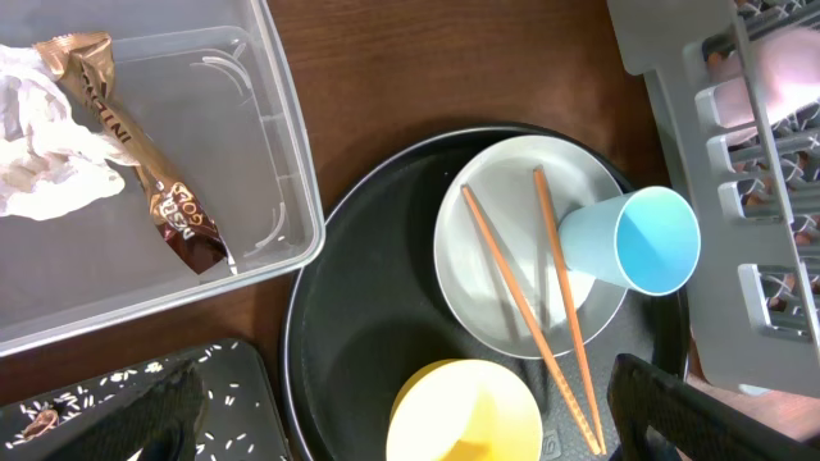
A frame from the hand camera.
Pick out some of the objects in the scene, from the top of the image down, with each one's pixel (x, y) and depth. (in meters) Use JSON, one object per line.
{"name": "pink object", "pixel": [788, 62], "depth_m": 0.313}
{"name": "brown snack wrapper", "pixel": [82, 63], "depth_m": 0.252}
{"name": "clear plastic bin", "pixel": [210, 82], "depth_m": 0.314}
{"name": "crumpled white tissue", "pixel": [51, 165], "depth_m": 0.254}
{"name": "wooden chopstick", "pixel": [538, 174], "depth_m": 0.365}
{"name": "white plate", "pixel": [500, 177], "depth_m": 0.360}
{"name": "gray plastic basket", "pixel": [751, 188], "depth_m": 0.333}
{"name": "light blue cup", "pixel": [647, 241], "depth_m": 0.325}
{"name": "wooden chopstick", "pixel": [506, 273], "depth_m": 0.352}
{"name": "black round tray", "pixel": [370, 311], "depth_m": 0.335}
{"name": "yellow cup", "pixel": [449, 410], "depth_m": 0.339}
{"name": "black patterned tray", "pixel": [241, 421], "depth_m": 0.310}

